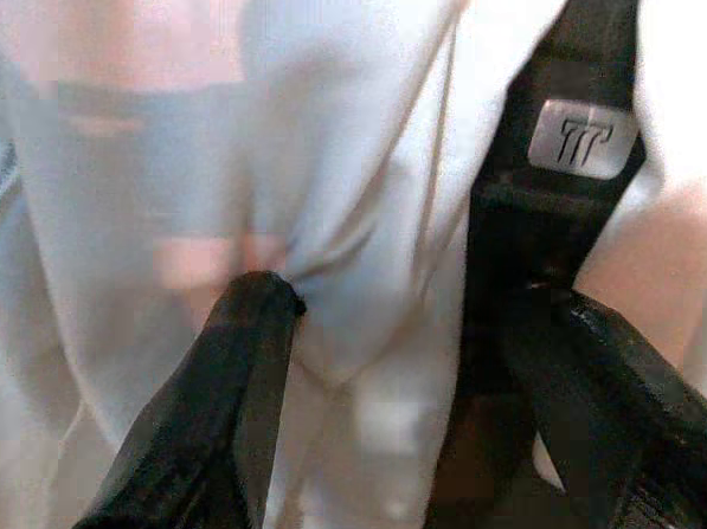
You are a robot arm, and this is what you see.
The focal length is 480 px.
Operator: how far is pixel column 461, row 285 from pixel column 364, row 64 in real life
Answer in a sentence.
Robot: As the crow flies, pixel column 364, row 64 to pixel column 461, row 285 is 0.05 meters.
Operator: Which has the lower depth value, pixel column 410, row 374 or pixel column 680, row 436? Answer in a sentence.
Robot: Looking at pixel column 410, row 374 and pixel column 680, row 436, the camera sits closer to pixel column 680, row 436.
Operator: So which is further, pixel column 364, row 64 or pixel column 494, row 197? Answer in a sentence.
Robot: Comparing how far pixel column 364, row 64 and pixel column 494, row 197 are from the camera, the farther is pixel column 494, row 197.
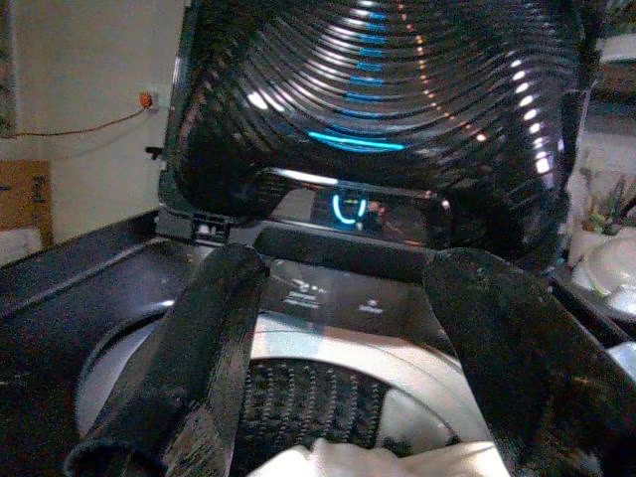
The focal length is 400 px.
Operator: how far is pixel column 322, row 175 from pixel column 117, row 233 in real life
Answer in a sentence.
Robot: As the crow flies, pixel column 117, row 233 to pixel column 322, row 175 is 0.25 meters.
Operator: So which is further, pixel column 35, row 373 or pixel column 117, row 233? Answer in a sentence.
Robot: Comparing how far pixel column 35, row 373 and pixel column 117, row 233 are from the camera, the farther is pixel column 117, row 233.
